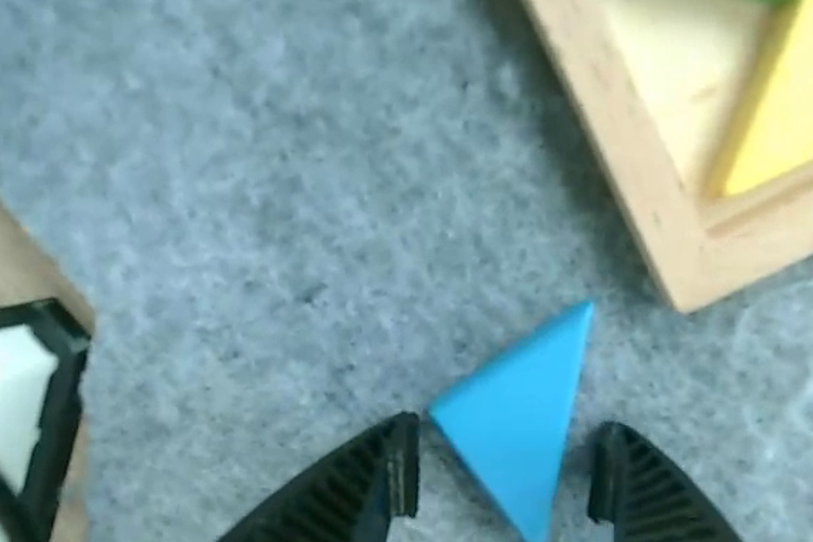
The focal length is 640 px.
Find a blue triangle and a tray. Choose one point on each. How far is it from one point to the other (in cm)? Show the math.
Blue triangle: at (518, 417), depth: about 11.1 cm
Tray: at (637, 157), depth: about 10.0 cm
Difference across the image: about 4.6 cm
Depth difference = 11.1 - 10.0 = 1.1 cm
Distance = sqrt(difference across the image^2 + depth difference^2) = sqrt(4.6^2 + 1.1^2) = 4.7 cm
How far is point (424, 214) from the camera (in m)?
0.11
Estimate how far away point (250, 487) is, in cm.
12.3
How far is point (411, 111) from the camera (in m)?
0.11
